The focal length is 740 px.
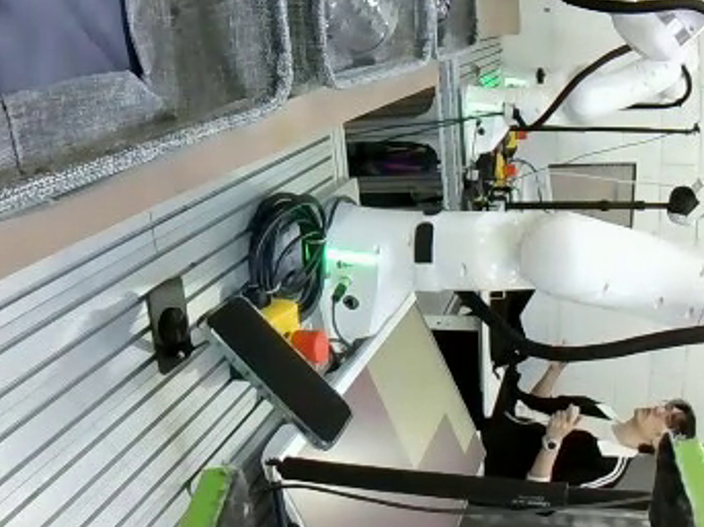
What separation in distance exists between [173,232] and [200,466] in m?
0.251

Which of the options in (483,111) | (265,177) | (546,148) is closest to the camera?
(265,177)

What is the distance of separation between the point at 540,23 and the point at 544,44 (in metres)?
0.096

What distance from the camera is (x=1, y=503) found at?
488mm

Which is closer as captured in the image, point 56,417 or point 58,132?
point 58,132

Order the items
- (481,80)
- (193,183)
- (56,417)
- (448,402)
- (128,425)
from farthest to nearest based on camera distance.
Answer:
1. (481,80)
2. (448,402)
3. (128,425)
4. (56,417)
5. (193,183)

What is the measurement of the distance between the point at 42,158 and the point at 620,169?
2.472 m

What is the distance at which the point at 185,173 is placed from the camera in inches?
18.67

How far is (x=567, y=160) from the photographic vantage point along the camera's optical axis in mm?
2908

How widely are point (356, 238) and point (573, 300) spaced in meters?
0.300

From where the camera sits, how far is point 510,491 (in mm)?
628

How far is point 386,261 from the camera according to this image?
99.1cm

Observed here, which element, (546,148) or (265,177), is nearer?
(265,177)

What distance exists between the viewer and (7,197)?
0.746 feet

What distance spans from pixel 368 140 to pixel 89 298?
1610mm

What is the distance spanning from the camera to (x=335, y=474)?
68.4cm

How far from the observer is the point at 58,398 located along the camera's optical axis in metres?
0.558

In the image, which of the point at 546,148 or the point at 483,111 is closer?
the point at 483,111

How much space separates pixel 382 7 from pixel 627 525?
3.350m

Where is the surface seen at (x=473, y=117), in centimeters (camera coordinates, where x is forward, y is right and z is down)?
(201.7, 33.6, -40.3)

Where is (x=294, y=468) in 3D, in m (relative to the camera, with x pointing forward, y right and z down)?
(0.700, -0.055, 0.199)

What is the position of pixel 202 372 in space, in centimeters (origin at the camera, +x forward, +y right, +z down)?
(76.7, -15.7, 11.5)

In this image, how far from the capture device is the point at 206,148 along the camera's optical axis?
494mm
